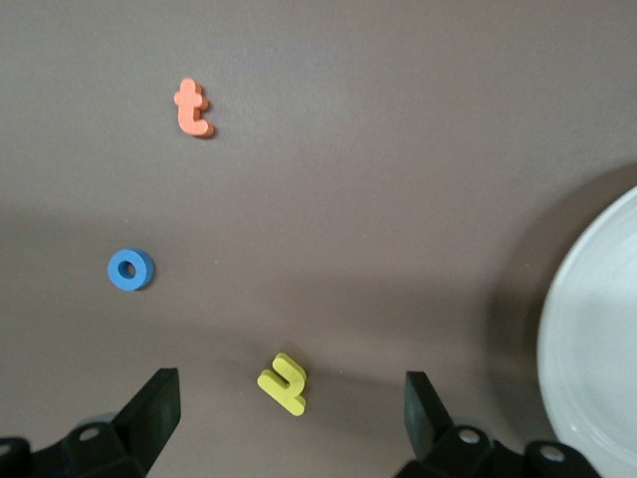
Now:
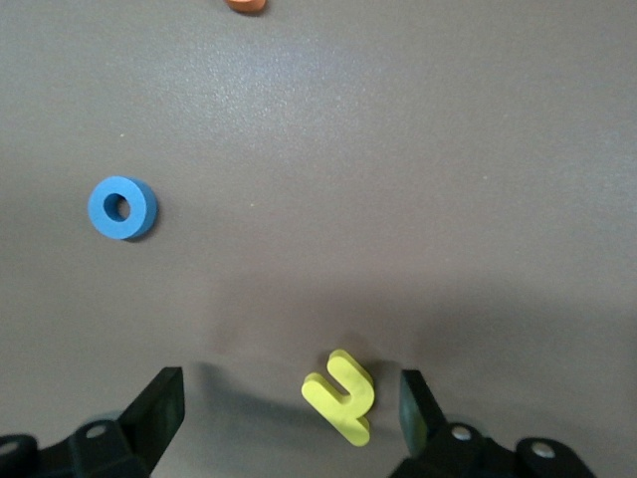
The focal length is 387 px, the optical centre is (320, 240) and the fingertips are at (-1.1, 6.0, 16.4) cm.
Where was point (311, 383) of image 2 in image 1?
[263, 377]
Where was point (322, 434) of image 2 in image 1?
[274, 410]
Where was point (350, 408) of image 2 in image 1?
[290, 391]
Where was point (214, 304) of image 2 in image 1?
[194, 328]
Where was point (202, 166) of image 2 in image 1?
[182, 239]
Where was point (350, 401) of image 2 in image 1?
[289, 387]
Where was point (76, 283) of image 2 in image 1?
[101, 320]
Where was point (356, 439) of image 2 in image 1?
[295, 411]
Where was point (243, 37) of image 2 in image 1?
[202, 154]
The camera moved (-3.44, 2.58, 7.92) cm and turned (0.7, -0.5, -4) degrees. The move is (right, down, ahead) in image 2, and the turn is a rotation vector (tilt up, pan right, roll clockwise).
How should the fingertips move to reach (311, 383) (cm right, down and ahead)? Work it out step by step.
Same point in image 1: (263, 377)
Lens distortion: small
With the camera's turn undone = (263, 377) rotated by (-0.7, 0.5, 4) degrees = (257, 378)
Shift in x = 257 - 311 = -54 px
Pixels from centre = 257 - 320 = -63 px
Depth = (focal length · move right - pixels from centre · move ahead) / shift = (387 · (-3.44) - (-63) · 7.92) / (-54) = (-1331.28 - (-498.96)) / (-54) = -832.32 / (-54) = 15.4 cm
Right of the camera = (x - centre x) · depth / focal length = (311 - 320) · 15.4 / 387 = -0.4 cm
Down from the camera = (y - centre y) · depth / focal length = (383 - 240) · 15.4 / 387 = 5.7 cm
Offset = (right, down, depth) - fingertips = (-0.4, 5.7, 15.4) - (-1.1, 6.0, 16.4) = (0.7, -0.3, -1.0) cm
If I closed now, would that point be between the fingertips? yes
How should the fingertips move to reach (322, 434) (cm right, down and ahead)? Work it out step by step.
Same point in image 1: (274, 410)
Lens distortion: small
With the camera's turn undone = (274, 410) rotated by (-0.7, 0.5, 4) degrees = (265, 412)
Shift in x = 265 - 322 = -57 px
Pixels from centre = 265 - 320 = -55 px
Depth = (focal length · move right - pixels from centre · move ahead) / shift = (387 · (-3.44) - (-55) · 7.92) / (-57) = (-1331.28 - (-435.6)) / (-57) = -895.68 / (-57) = 15.7 cm
Right of the camera = (x - centre x) · depth / focal length = (322 - 320) · 15.7 / 387 = 0.1 cm
Down from the camera = (y - centre y) · depth / focal length = (434 - 240) · 15.7 / 387 = 7.9 cm
Offset = (right, down, depth) - fingertips = (0.1, 7.9, 15.7) - (-1.1, 6.0, 16.4) = (1.2, 1.9, -0.7) cm
If I closed now, would that point be between the fingertips? no
